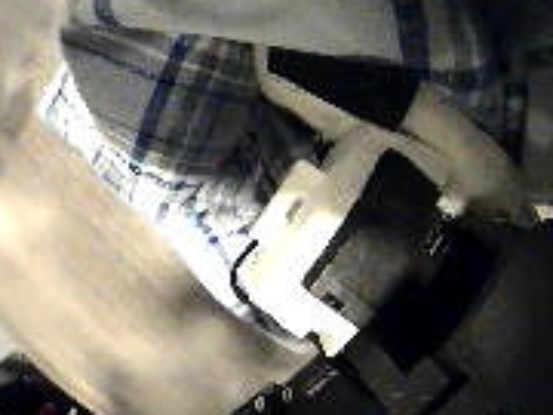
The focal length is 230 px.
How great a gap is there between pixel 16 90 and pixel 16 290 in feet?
0.618

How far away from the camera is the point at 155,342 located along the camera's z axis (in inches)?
5.59

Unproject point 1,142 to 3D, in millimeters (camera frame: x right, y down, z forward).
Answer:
(-213, -61, 97)

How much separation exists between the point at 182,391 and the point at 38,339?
6.57 inches

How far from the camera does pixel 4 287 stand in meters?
0.116

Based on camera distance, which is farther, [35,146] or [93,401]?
[93,401]

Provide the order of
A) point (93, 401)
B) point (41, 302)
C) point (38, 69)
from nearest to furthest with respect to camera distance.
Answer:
1. point (38, 69)
2. point (41, 302)
3. point (93, 401)

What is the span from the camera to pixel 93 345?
0.450 feet

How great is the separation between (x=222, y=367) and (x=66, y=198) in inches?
6.85

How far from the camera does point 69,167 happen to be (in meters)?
0.113

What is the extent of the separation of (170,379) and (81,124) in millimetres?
211

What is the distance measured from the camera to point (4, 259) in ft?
0.369

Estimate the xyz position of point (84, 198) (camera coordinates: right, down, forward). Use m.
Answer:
(-0.124, -0.008, 0.118)

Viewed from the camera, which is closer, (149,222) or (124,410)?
(149,222)

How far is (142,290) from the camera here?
134mm

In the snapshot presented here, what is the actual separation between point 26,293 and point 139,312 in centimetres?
13.0

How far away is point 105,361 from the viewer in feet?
0.463

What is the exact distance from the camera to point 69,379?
14.2cm

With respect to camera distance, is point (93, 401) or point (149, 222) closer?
point (149, 222)

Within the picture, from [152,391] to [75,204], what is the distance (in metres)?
0.181

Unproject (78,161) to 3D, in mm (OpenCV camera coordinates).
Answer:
(-126, -34, 113)

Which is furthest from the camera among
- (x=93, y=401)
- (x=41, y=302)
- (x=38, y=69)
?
(x=93, y=401)

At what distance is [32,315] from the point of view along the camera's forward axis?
0.410ft
